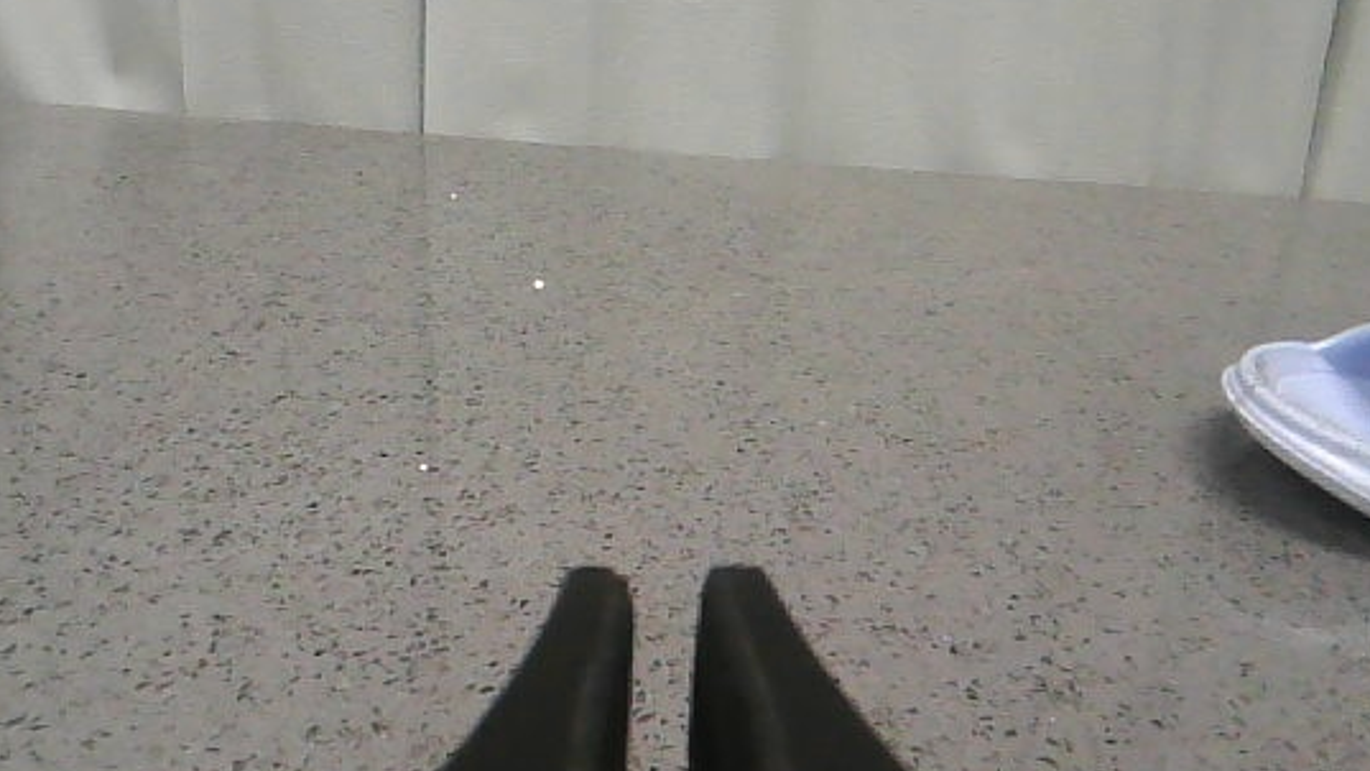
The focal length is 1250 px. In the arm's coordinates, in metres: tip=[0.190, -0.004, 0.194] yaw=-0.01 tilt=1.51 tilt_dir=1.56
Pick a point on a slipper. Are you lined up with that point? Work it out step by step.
Slipper: at (1368, 412)
Going straight down, the gripper lands: below the picture
Offset right in the picture ≈ 0.199 m
Offset up in the picture ≈ 0.209 m
Picture right, in the arm's axes = (cos(yaw), sin(yaw)) = (cos(-0.01), sin(-0.01)) = (1.000, -0.010)
Picture up, in the arm's axes = (-sin(yaw), cos(yaw)) = (0.010, 1.000)
Move = offset right · picture right + offset up · picture up = 0.199 · (1.000, -0.010) + 0.209 · (0.010, 1.000) = (0.201, 0.207) m
Goal = tip + move = (0.190, -0.004) + (0.201, 0.207) = (0.391, 0.203) m
Distance to move = √(0.201² + 0.207²) = 0.289 m
Lined up (within 0.02 m)? 0.289 ≥ 0.02, so no
